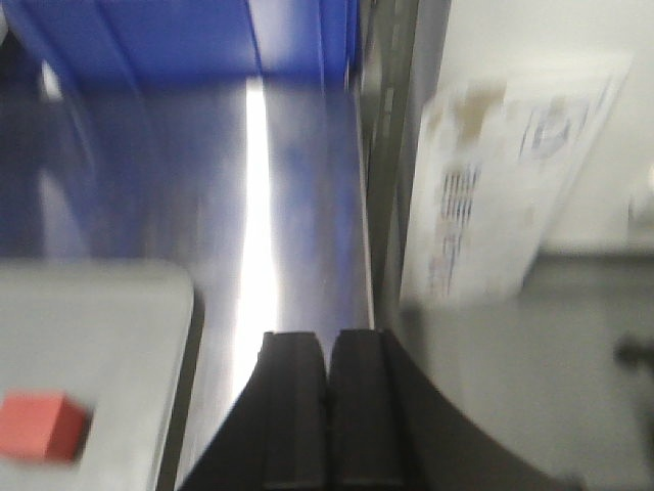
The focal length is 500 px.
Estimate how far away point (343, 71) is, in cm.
54.9
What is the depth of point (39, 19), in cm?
48.0
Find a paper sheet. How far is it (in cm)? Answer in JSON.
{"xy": [511, 174], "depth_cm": 94.2}
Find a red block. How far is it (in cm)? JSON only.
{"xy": [41, 426], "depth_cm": 29.0}
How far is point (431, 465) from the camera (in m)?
0.067
